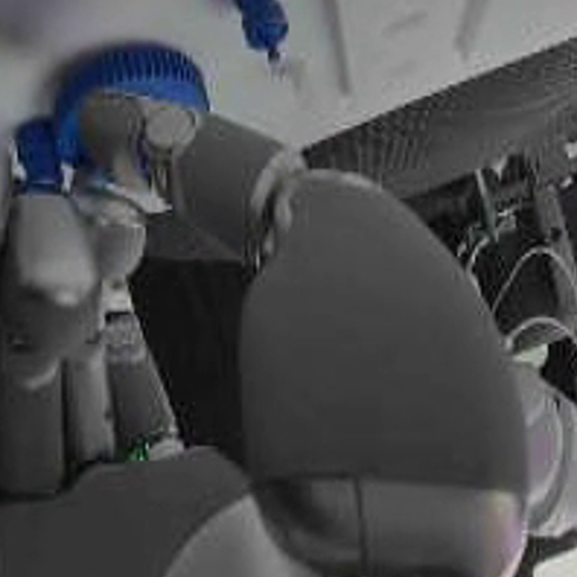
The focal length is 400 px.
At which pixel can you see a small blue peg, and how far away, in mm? column 260, row 13, 103 millimetres
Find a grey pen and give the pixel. I don't see the grey pen anywhere in the frame.
